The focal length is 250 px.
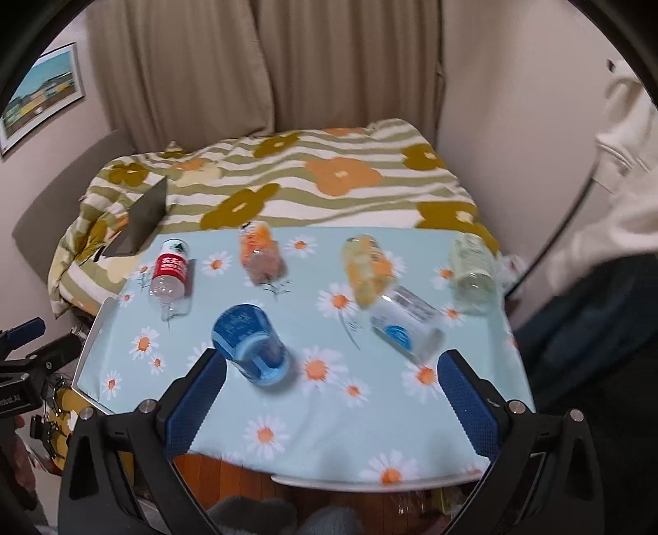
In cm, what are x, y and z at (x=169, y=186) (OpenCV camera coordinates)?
(-76.0, -44.4, 96.3)

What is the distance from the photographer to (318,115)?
1.29 meters

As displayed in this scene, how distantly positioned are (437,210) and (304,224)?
1.204 feet

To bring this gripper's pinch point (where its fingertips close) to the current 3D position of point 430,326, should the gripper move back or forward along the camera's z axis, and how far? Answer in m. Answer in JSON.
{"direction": "forward", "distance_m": 0.130}

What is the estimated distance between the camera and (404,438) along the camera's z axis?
9.19 inches

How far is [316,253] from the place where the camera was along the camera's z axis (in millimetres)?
416

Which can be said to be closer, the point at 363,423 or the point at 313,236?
the point at 363,423

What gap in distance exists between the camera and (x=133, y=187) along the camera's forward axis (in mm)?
918

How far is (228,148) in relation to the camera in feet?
3.95

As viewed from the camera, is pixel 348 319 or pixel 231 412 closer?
pixel 231 412

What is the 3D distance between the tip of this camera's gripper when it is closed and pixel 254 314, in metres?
0.14

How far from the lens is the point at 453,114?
38.47 inches

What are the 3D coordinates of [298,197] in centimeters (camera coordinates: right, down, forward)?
(-10.4, -27.3, 79.6)

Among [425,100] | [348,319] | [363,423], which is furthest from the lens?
[425,100]

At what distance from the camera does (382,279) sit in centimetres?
30.9

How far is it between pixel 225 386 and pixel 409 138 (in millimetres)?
1251

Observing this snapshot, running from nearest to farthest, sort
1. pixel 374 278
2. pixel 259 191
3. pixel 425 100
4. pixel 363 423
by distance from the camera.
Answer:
pixel 363 423
pixel 374 278
pixel 259 191
pixel 425 100

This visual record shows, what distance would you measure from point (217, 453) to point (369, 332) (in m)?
0.25

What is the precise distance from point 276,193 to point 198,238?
1.340ft

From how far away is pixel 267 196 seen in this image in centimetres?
81.5

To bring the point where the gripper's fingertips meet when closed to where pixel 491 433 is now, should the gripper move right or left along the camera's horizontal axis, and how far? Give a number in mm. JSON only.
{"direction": "right", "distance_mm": 52}

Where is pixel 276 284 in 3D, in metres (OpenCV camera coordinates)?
(-0.082, 0.006, 0.381)

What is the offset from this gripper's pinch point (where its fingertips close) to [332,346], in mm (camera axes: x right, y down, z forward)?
(3, 47, 184)

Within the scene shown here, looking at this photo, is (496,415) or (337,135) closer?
(496,415)

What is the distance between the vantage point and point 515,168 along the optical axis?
0.63 m

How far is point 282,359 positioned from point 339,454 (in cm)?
12.8

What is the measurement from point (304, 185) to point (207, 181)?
19.54 inches
